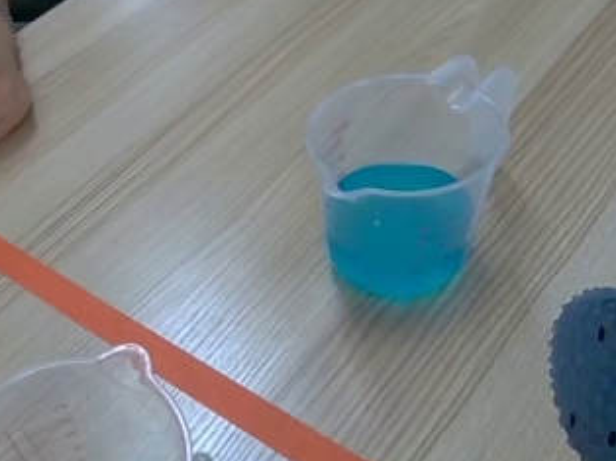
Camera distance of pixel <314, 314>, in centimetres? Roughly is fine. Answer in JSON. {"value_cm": 41}
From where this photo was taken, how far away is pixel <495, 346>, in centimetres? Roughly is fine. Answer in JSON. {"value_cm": 40}
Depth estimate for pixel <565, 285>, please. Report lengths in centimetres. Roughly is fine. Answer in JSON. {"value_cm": 42}
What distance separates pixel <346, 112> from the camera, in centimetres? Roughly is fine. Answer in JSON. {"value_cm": 42}
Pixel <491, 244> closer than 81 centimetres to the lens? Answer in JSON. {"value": true}
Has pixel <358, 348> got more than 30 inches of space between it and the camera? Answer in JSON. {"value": false}
